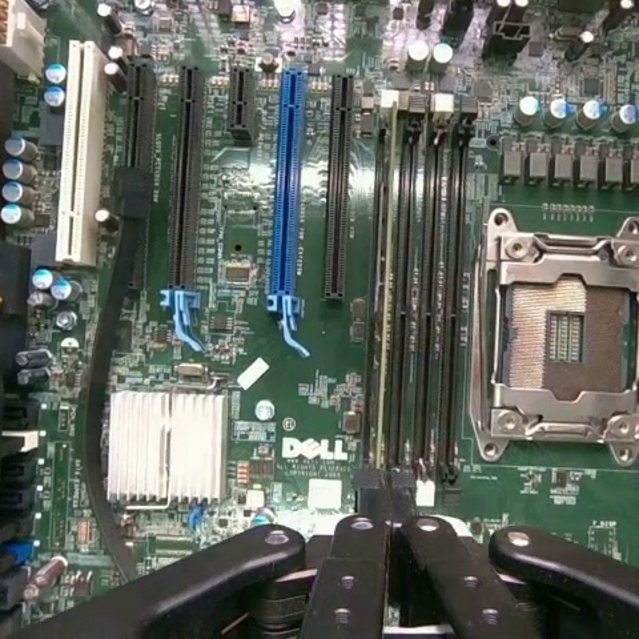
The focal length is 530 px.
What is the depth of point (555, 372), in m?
0.213
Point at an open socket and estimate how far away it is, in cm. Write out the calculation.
Pixel: (562, 326)
Endpoints: (562, 441), (566, 236)
Span in the image = √((566 - 562)² + (441 - 236)²) = 205 px
True span ≈ 8.3 cm
Depth = focal length × true span / span in the image = 530 × 8.3 / 205 = 21.5 cm
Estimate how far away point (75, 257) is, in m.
0.199
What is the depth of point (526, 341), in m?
0.213
